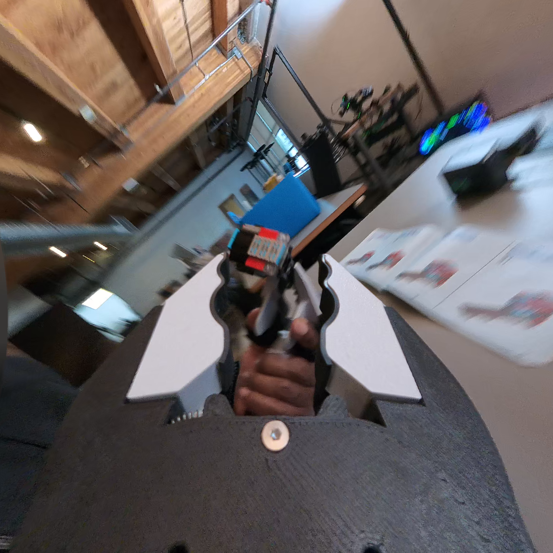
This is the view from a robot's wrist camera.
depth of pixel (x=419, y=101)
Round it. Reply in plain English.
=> Maybe 102 in.
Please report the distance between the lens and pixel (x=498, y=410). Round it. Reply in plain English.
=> Pixel (x=498, y=410) sits about 7 in away.
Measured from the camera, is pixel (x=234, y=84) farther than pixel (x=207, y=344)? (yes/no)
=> yes
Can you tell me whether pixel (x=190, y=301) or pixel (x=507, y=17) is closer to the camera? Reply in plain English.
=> Pixel (x=190, y=301), I think.
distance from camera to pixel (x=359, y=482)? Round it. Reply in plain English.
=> Approximately 2 in.
